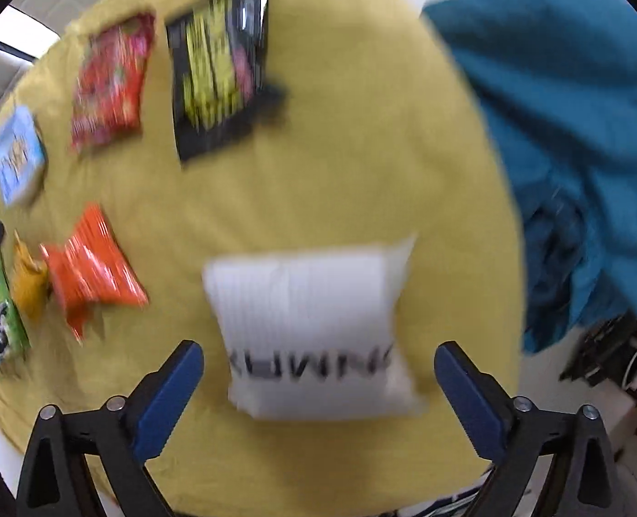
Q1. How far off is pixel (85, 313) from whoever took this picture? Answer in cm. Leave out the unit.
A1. 14.5

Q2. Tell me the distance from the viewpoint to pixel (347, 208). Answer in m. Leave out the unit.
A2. 0.121

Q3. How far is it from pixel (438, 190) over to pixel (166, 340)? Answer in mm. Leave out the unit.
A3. 166

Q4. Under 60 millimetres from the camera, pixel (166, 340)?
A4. No

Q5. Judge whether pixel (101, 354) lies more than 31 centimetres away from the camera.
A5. No

